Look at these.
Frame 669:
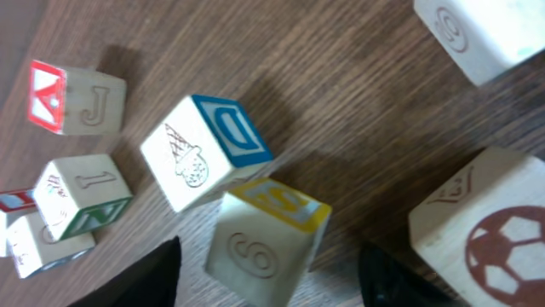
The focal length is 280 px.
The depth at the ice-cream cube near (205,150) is 89 mm.
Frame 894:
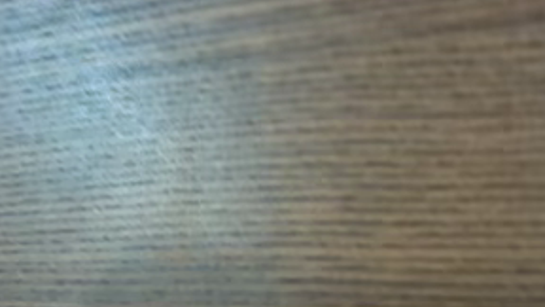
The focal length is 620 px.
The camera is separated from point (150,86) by 128 mm.
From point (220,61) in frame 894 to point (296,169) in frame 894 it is 26 mm.
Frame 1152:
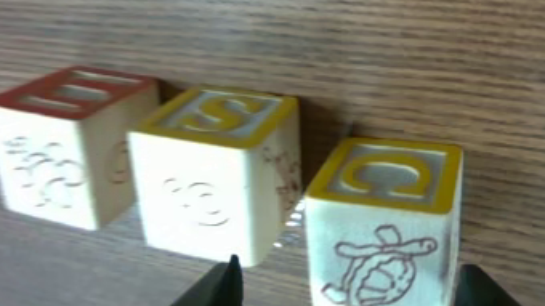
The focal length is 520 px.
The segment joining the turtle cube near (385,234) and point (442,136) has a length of 31 mm.
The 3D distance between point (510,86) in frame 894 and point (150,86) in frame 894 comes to 69 mm.
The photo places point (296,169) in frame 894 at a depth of 119 mm.
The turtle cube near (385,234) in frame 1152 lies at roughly 102 mm from the camera.
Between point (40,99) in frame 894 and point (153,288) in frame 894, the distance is 49 mm.
